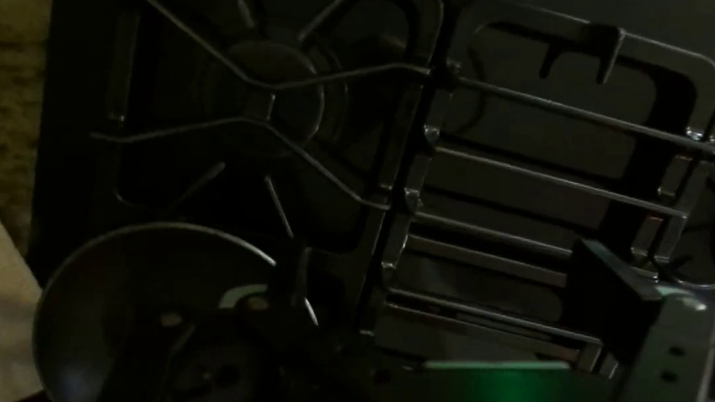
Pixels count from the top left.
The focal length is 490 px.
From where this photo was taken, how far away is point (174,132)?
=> 34.9 cm.
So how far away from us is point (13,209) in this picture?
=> 40.6 cm.
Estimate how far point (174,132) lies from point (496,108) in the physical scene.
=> 24.8 cm.
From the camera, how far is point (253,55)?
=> 34.7 cm.
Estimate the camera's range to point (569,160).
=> 40.6 cm.
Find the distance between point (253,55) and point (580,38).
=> 23.5 cm.
